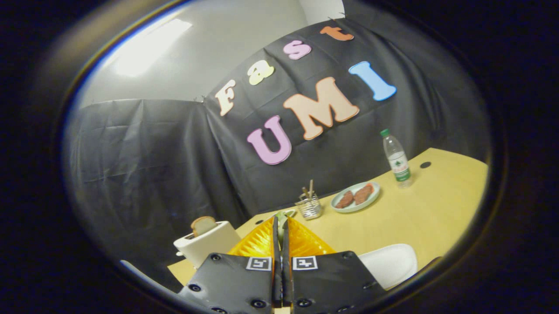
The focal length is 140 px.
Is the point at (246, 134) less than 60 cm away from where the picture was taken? nope
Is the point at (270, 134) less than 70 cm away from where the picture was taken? nope
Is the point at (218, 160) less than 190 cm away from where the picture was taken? yep
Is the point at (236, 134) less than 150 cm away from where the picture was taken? yep
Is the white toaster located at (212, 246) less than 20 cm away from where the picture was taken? nope
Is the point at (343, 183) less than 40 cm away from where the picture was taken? nope
